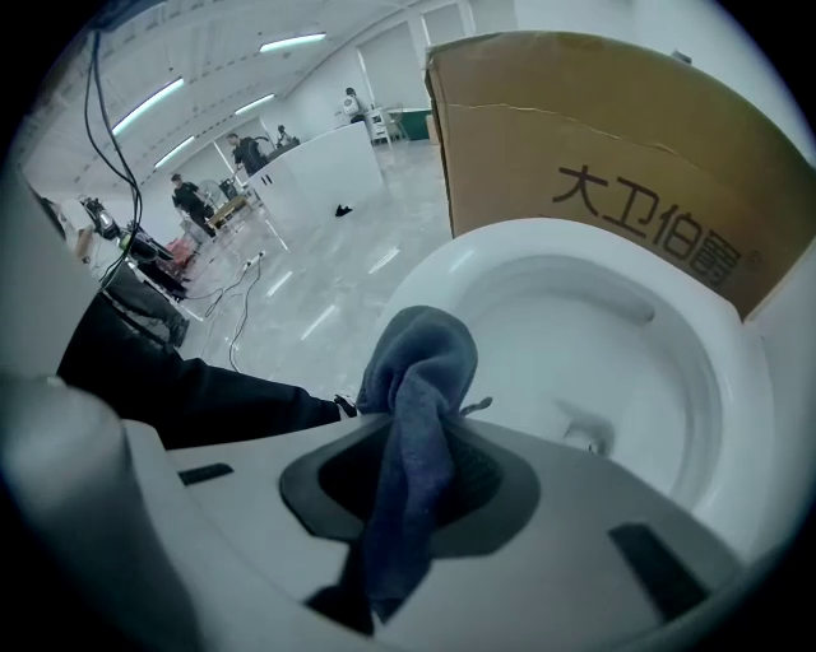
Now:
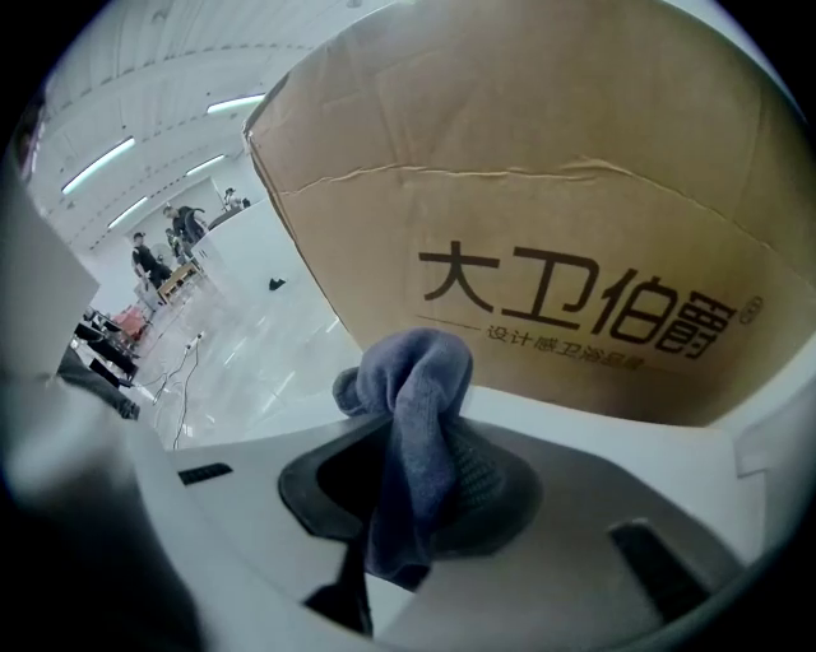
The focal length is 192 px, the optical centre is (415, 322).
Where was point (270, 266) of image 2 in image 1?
[337, 195]
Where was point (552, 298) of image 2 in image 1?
[633, 213]
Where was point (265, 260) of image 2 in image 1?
[331, 189]
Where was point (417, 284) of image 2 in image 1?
[551, 189]
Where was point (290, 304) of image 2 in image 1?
[359, 228]
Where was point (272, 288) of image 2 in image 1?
[338, 214]
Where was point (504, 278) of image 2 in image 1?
[607, 194]
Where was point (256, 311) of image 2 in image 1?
[323, 233]
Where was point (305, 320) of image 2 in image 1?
[378, 241]
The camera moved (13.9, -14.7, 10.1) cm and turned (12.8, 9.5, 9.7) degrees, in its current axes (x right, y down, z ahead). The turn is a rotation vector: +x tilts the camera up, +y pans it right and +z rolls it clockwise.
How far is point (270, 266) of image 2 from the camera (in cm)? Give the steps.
Same point in image 1: (337, 195)
Lens distortion: too large to triangulate
Depth by eye ≈ 117.2 cm
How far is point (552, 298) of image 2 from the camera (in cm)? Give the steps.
Same point in image 1: (633, 213)
Lens distortion: too large to triangulate
Depth by eye ≈ 15.3 cm
